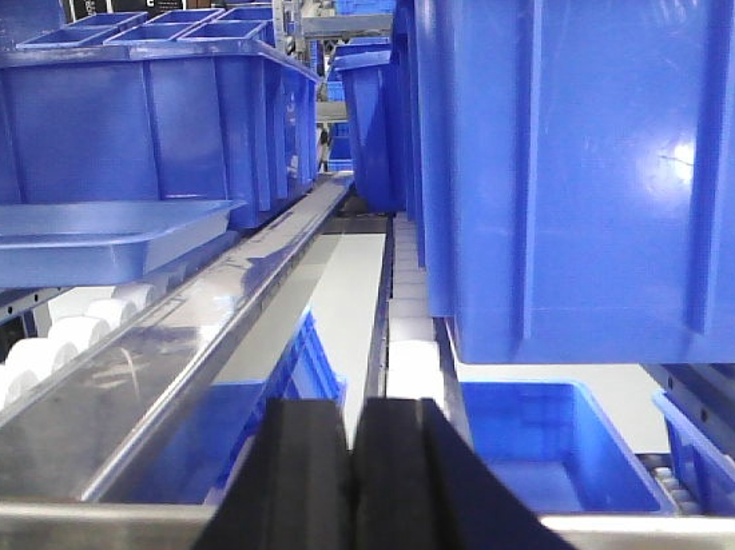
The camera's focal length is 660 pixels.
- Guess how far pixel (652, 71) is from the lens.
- Around 253 mm
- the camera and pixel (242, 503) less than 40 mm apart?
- Nope
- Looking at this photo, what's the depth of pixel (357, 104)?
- Around 692 mm
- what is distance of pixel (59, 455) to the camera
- Around 188 mm
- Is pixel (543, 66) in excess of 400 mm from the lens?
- Nope
